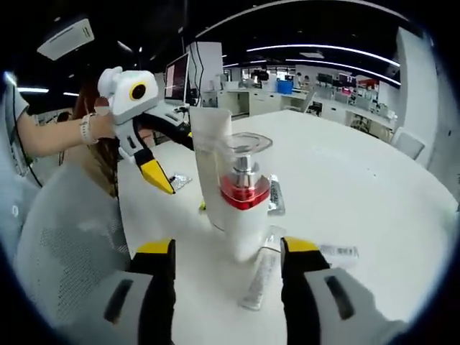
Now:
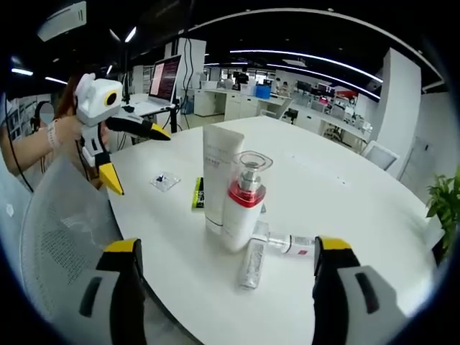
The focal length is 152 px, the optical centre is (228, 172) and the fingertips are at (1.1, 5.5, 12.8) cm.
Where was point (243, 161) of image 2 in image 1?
[233, 146]
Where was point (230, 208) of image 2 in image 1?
[226, 209]
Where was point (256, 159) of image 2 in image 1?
[249, 141]
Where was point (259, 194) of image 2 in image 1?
[260, 189]
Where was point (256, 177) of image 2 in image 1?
[252, 166]
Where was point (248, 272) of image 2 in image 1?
[254, 289]
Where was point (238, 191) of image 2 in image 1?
[230, 187]
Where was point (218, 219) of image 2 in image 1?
[220, 223]
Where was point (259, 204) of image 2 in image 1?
[263, 203]
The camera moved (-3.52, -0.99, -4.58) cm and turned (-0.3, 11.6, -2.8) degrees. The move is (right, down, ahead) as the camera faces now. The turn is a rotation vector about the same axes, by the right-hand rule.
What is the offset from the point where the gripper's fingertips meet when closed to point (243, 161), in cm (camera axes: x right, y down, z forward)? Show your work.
Same point in image 1: (233, 146)
Lens distortion: small
Corrected for the turn = (233, 146) rotated by (0.3, -11.6, 2.8) degrees = (203, 144)
Parallax in x = 203 - 243 = -40 px
Pixels from centre = 203 - 228 = -25 px
Depth = (focal length × move right - pixels from centre × move ahead) / parallax = (152 × (-3.52) - (-25) × (-4.58)) / (-40) = (-535.04 - 114.5) / (-40) = -649.54 / (-40) = 16.2 cm
Right of the camera = (x - centre x) × depth / focal length = (243 - 228) × 16.2 / 152 = 1.6 cm
Down from the camera = (y - centre y) × depth / focal length = (161 - 172) × 16.2 / 152 = -1.2 cm
From the fingertips = (right, down, depth) - fingertips = (1.6, -1.2, 16.2) - (1.1, 5.5, 12.8) = (0.5, -6.7, 3.4) cm
If I closed now, would that point be between the fingertips? no
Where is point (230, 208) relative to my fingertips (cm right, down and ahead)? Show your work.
Same point in image 1: (226, 209)
Lens distortion: small
Corrected for the turn = (226, 209) rotated by (0.3, -11.6, 2.8) degrees = (193, 208)
Parallax in x = 193 - 230 = -37 px
Pixels from centre = 193 - 228 = -35 px
Depth = (focal length × move right - pixels from centre × move ahead) / parallax = (152 × (-3.52) - (-35) × (-4.58)) / (-37) = (-535.04 - 160.3) / (-37) = -695.34 / (-37) = 18.8 cm
Right of the camera ≈ 0.2 cm
Down from the camera ≈ 4.6 cm
From the fingertips = (right, down, depth) - fingertips = (0.2, 4.6, 18.8) - (1.1, 5.5, 12.8) = (-0.9, -0.9, 6.0) cm
If I closed now, would that point be between the fingertips? no
